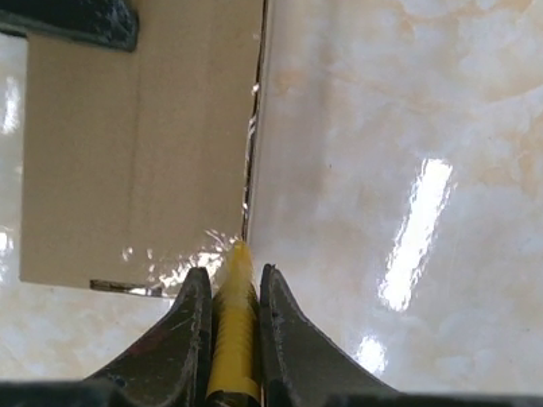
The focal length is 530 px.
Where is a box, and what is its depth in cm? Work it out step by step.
Position in the image: (138, 166)
Edges: (28, 70), (256, 92)
Apparent span = sqrt((256 - 28)^2 + (92 - 70)^2) = 229 px
Real span: about 8.9 cm
Depth = focal length * real span / apparent span = 530 * 8.9 / 229 = 20.6 cm
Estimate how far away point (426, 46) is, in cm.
24.4
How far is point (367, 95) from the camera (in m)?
0.25
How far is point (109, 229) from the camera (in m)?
0.21
